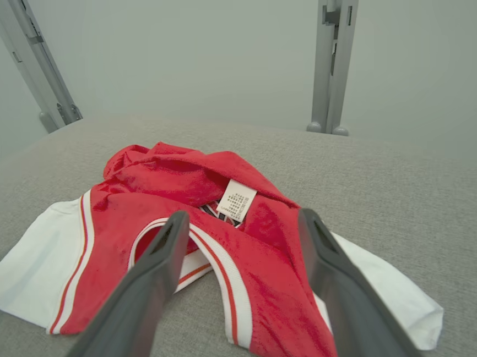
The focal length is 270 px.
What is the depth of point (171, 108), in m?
0.915
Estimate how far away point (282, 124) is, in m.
0.769
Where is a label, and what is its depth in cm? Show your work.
Location: (236, 200)
Opposite edges: (228, 217), (243, 185)
Span in the image = √((243 − 228)² + (217 − 185)²) = 35 px
Actual span ≈ 3.2 cm
Depth = focal length × actual span / span in the image = 270 × 3.2 / 35 = 24.7 cm
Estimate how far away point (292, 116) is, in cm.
74.4
